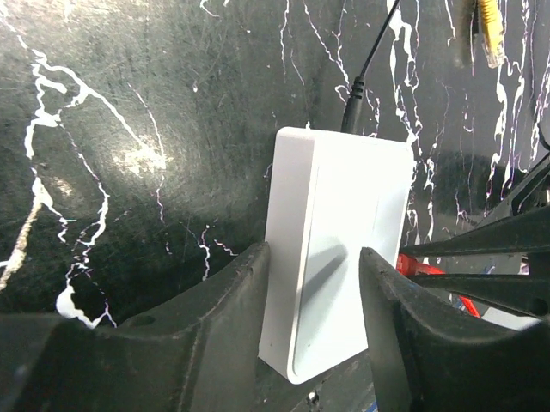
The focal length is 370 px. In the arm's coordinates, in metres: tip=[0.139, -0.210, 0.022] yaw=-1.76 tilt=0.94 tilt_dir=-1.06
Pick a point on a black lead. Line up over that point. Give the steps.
Black lead: at (357, 90)
Where the gripper would land: (312, 253)
Gap right in the image ≈ 0.041 m
Gap up in the image ≈ 0.061 m
Image right, in the arm's axes = (cos(yaw), sin(yaw)) = (cos(-1.76), sin(-1.76)) = (-0.188, -0.982)
Image up, in the arm's axes = (-sin(yaw), cos(yaw)) = (0.982, -0.188)
Move = gap right × image right + gap up × image up = 0.041 × (-0.188, -0.982) + 0.061 × (0.982, -0.188) = (0.052, -0.052) m
New position = tip + move = (0.139, -0.210) + (0.052, -0.052) = (0.191, -0.262) m
Length of the move = √(0.052² + (-0.052)²) = 0.074 m
Lined up already (within 0.02 m)? 0.074 ≥ 0.02, so no
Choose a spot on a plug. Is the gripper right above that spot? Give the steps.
Plug: at (486, 35)
Where the gripper would land: (312, 253)
Gap right in the image ≈ 0.169 m
Gap up in the image ≈ 0.095 m
Image right, in the arm's axes = (cos(yaw), sin(yaw)) = (cos(-1.76), sin(-1.76)) = (-0.188, -0.982)
Image up, in the arm's axes = (-sin(yaw), cos(yaw)) = (0.982, -0.188)
Move = gap right × image right + gap up × image up = 0.169 × (-0.188, -0.982) + 0.095 × (0.982, -0.188) = (0.062, -0.184) m
New position = tip + move = (0.139, -0.210) + (0.062, -0.184) = (0.201, -0.394) m
Length of the move = √(0.062² + (-0.184)²) = 0.194 m
Lined up (within 0.02 m)? 0.194 ≥ 0.02, so no
